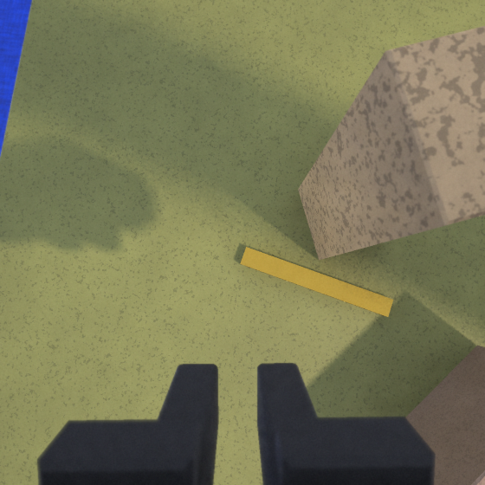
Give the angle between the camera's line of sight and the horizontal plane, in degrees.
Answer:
84 degrees
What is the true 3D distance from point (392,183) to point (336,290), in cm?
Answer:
11 cm
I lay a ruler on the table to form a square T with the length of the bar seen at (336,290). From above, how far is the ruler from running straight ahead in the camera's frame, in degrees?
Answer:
20 degrees
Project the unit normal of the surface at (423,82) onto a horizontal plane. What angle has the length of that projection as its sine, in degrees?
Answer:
0 degrees
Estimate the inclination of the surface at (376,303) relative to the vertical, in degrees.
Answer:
90 degrees
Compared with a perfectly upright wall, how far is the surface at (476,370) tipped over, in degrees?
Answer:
0 degrees
